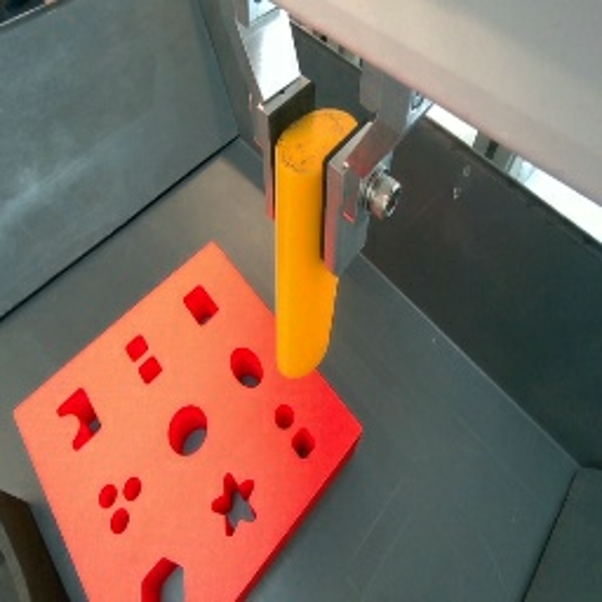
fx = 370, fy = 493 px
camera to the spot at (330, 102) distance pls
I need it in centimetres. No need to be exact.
43 cm

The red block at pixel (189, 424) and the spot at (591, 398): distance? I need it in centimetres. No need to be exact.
38 cm

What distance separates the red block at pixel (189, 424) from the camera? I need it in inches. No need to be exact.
14 in

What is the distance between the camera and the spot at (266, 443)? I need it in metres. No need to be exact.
0.33 m

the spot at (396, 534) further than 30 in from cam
no

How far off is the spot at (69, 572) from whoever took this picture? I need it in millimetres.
323 mm

